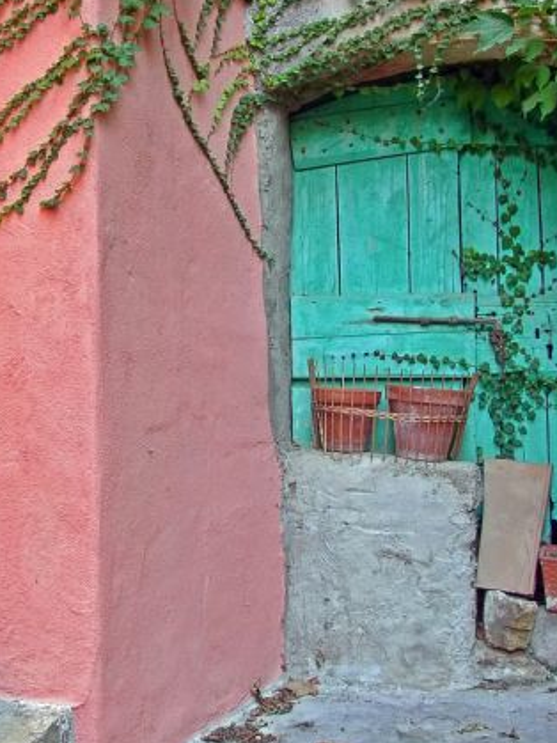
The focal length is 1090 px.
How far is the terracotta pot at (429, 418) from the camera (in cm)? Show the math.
Edges: (386, 394), (472, 394)
Real span ≈ 29.3 cm
Apparent span = 472 − 386 = 86 px
Distance = focal length × real span / apparent span = 1090 × 29.3 / 86 = 371.4 cm
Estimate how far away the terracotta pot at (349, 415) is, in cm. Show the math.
Edges: (311, 399), (380, 399)
Real span ≈ 24.1 cm
Apparent span = 380 − 311 = 69 px
Distance = focal length × real span / apparent span = 1090 × 24.1 / 69 = 380.7 cm
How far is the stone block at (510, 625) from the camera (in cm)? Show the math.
Edges: (509, 594), (509, 653)
Real span ≈ 19.5 cm
Apparent span = 653 − 594 = 59 px
Distance = focal length × real span / apparent span = 1090 × 19.5 / 59 = 360.3 cm
